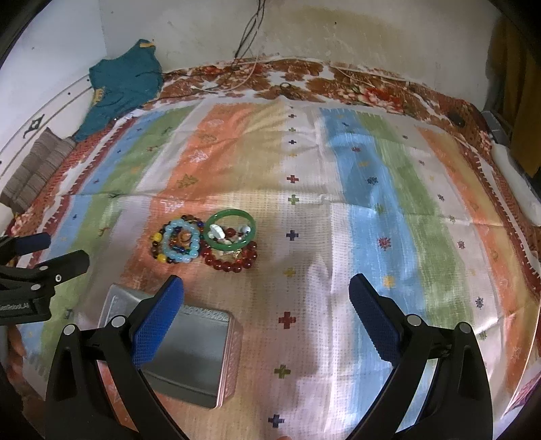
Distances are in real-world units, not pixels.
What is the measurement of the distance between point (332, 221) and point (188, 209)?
21.3cm

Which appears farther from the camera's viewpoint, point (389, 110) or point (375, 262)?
point (389, 110)

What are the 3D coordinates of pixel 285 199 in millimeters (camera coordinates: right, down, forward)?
(22, -32, 303)

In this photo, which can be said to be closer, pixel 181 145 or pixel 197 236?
pixel 197 236

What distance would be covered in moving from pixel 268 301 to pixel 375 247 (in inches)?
6.38

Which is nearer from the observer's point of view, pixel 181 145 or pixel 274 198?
pixel 274 198

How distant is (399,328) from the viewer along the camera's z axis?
6.1 cm

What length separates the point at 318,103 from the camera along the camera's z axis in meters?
0.546

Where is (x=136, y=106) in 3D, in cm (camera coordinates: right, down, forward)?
(-52.6, -45.5, 60.3)

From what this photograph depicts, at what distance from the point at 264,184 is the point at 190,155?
0.181 m

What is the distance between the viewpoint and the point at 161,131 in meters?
0.464

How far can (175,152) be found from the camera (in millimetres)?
398

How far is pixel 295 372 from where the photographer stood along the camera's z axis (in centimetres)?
16.6

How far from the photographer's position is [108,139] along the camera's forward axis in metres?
0.484

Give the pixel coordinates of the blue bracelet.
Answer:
[181,245]

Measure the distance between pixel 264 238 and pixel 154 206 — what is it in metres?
0.190

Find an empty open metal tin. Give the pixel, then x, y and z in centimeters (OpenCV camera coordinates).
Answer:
[189, 352], at (-8.8, 14.4, 18.4)

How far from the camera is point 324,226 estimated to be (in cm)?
27.3

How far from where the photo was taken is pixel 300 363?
0.172 metres
